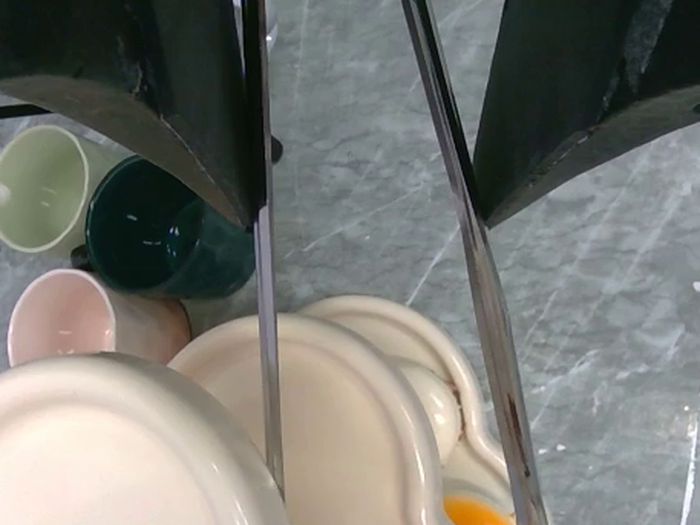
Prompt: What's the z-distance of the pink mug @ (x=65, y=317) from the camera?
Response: 40.5 centimeters.

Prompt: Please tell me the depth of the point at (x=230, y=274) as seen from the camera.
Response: 40.1 centimeters, roughly.

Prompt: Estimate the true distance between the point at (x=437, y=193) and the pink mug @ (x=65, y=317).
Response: Around 26.4 centimeters, point to point.

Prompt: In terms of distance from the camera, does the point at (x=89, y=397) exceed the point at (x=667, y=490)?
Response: No.

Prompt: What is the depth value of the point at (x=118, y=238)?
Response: Roughly 40.2 centimeters.

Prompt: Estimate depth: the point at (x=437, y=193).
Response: Depth: 39.9 centimeters.

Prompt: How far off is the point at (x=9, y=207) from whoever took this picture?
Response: That's 41.8 centimeters.

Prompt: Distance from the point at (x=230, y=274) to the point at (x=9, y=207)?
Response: Roughly 16.6 centimeters.

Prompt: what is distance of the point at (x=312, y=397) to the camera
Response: 26.6 centimeters, roughly.

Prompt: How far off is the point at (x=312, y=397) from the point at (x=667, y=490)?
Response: About 21.5 centimeters apart.

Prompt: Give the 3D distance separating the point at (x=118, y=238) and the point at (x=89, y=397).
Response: Around 26.7 centimeters.

